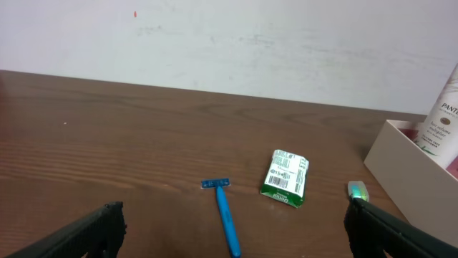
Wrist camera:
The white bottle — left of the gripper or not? No.
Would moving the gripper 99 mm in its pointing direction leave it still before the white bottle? Yes.
